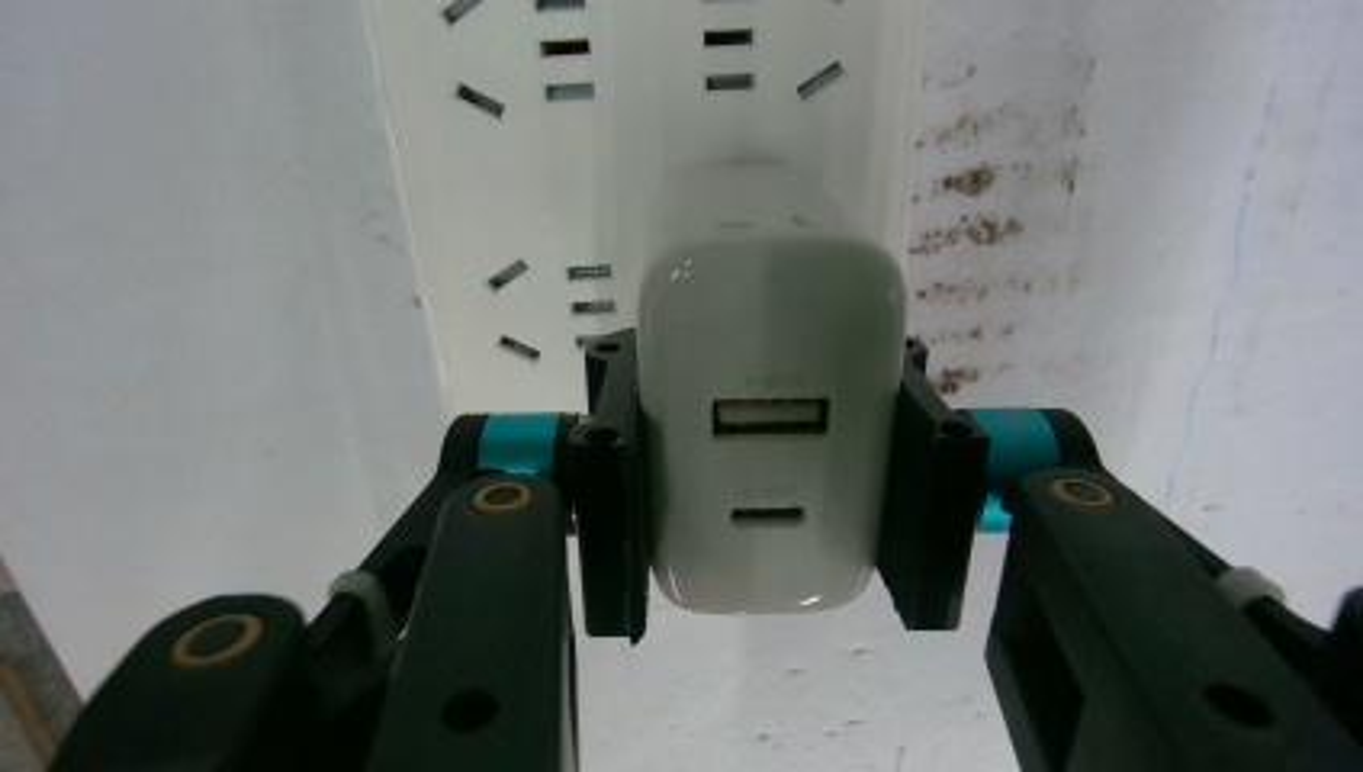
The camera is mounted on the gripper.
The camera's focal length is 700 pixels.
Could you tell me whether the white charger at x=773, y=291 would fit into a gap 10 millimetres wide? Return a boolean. false
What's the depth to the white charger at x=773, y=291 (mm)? 80
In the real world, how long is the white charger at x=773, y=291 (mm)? 69
